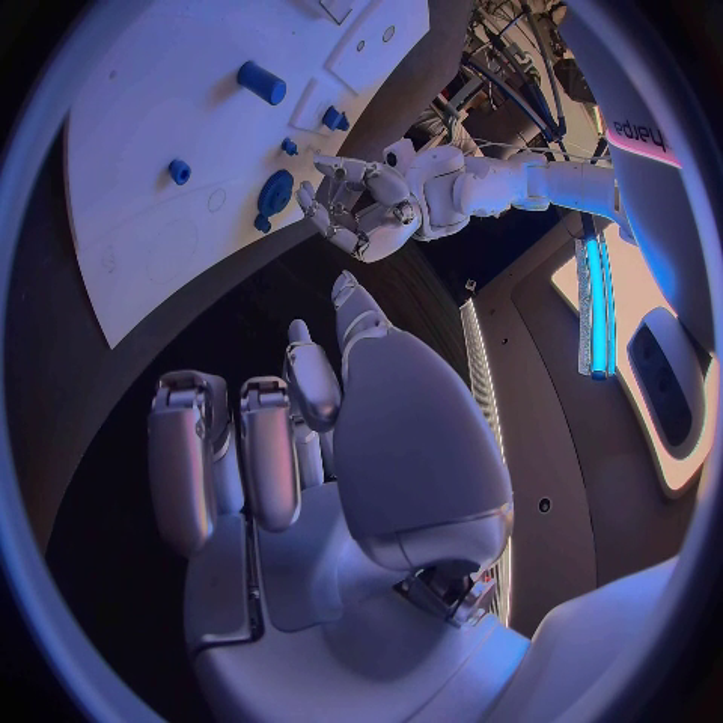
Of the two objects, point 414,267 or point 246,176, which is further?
point 414,267

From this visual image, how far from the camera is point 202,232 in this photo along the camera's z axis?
16.5cm

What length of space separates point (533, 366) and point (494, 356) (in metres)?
0.457

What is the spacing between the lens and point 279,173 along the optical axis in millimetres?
208

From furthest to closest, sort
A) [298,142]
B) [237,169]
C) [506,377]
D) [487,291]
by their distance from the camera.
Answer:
[487,291]
[506,377]
[298,142]
[237,169]

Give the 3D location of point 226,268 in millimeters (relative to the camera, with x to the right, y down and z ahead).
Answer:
(-206, -118, 273)

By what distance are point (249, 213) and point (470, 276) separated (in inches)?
118.52

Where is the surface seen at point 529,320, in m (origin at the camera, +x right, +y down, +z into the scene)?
(1.709, -0.324, 1.556)

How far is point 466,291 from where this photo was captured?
2633mm

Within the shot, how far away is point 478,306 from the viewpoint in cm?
239.2

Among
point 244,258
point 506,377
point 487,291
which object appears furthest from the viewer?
point 487,291

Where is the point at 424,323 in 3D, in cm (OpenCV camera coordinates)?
(61.9, -27.7, 177.6)

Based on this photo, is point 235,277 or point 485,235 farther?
point 485,235

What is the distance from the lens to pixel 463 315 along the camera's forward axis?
2.587 m

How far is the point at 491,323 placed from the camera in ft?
6.613

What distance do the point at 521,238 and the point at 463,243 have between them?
0.841m

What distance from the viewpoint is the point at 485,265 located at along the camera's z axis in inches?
93.06

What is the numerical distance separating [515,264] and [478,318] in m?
0.857

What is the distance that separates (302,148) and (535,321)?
7.218 feet

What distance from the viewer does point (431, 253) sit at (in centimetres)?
257.1

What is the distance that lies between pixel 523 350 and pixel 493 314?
2.284ft

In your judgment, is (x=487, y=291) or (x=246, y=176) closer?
(x=246, y=176)

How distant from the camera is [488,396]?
5.166ft
